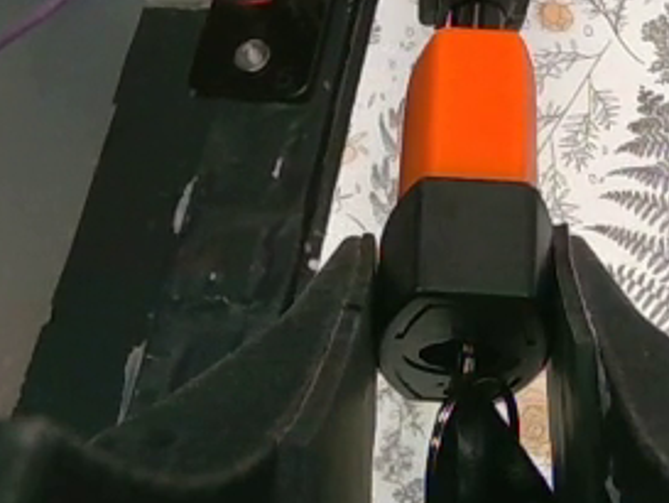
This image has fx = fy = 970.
What depth would a depth sensor at the camera report for point <366, 300>? Answer: About 11.9 cm
Between point <305, 40> and point <241, 195>, how far is it? Answer: About 9.3 cm
Is point <241, 195> at less than 30 cm from the camera? Answer: No
Give me the range from the camera to point <74, 126>. Answer: About 54.9 cm
